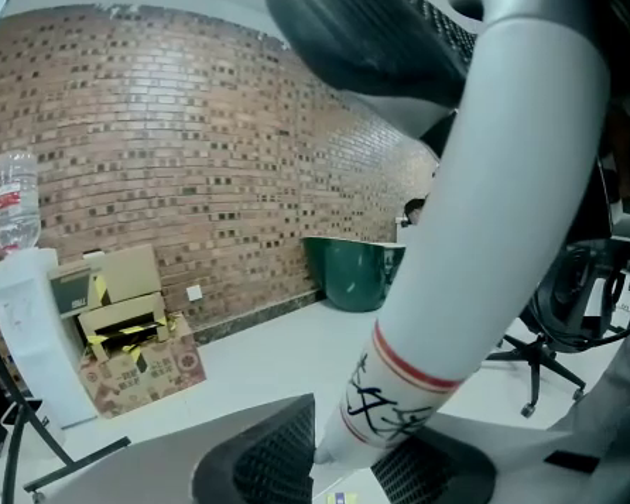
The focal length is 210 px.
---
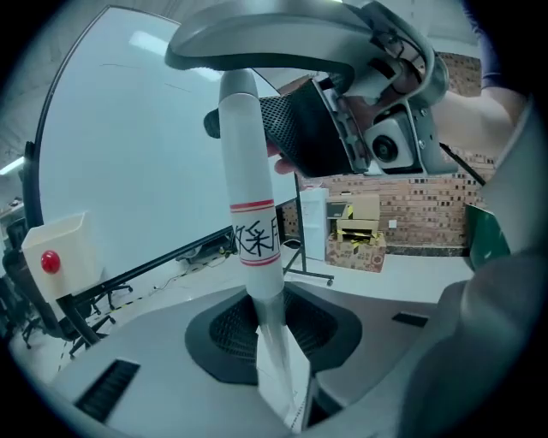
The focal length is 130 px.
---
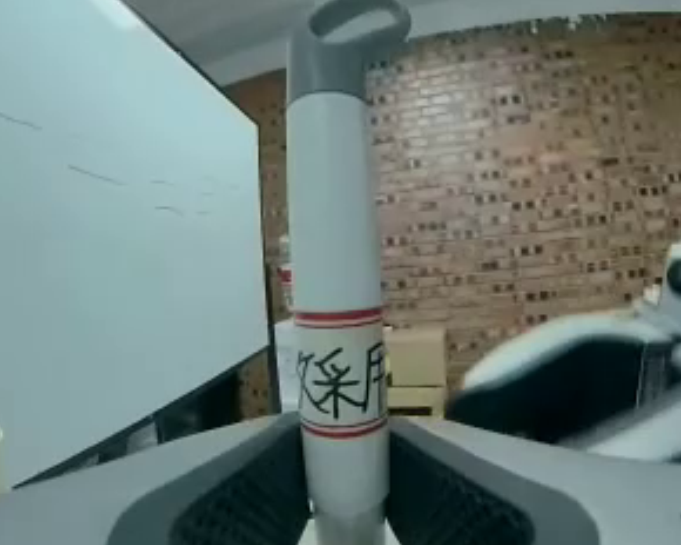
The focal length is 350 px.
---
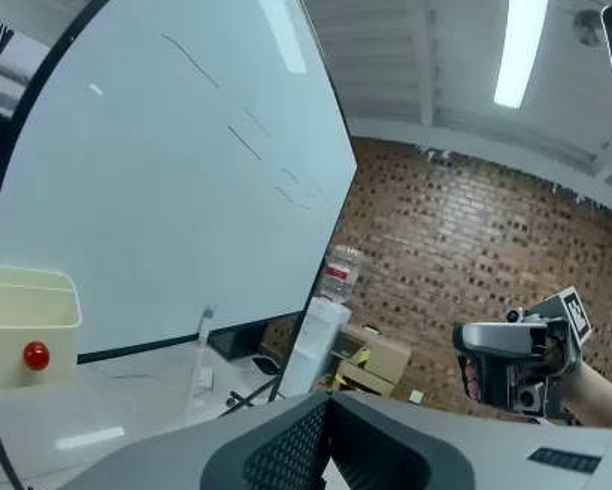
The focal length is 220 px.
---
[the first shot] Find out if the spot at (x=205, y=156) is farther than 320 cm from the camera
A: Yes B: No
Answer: B: No
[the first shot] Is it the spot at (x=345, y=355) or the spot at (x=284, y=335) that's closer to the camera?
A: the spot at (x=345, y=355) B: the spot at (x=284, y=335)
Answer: A: the spot at (x=345, y=355)
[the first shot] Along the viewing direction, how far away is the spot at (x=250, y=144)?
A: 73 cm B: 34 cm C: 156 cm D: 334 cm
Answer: C: 156 cm
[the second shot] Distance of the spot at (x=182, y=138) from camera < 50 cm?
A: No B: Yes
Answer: B: Yes
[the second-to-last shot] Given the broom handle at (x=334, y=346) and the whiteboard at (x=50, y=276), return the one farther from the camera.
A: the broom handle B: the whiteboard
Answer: B: the whiteboard
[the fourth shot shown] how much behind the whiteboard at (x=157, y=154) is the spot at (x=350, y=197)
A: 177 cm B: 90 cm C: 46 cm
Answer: A: 177 cm
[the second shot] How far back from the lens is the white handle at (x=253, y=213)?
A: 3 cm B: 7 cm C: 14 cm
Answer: B: 7 cm
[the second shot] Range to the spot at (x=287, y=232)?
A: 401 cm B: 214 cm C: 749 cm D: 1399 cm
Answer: B: 214 cm
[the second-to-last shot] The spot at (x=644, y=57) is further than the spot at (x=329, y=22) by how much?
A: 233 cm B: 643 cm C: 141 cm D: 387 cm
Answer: C: 141 cm
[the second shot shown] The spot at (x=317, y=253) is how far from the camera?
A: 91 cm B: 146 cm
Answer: B: 146 cm
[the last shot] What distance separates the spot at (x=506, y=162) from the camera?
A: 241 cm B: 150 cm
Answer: B: 150 cm
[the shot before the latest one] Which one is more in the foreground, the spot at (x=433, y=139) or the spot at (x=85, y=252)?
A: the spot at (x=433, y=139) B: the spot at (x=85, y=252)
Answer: B: the spot at (x=85, y=252)
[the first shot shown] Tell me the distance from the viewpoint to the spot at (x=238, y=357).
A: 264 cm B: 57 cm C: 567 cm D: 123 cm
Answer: D: 123 cm
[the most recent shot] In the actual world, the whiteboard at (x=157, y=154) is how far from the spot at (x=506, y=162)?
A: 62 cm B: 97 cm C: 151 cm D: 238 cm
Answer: D: 238 cm
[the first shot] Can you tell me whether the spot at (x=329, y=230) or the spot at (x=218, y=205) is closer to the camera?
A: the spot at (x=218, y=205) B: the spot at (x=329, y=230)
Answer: A: the spot at (x=218, y=205)
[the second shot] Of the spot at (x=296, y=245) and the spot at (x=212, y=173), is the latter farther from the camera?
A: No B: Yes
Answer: A: No
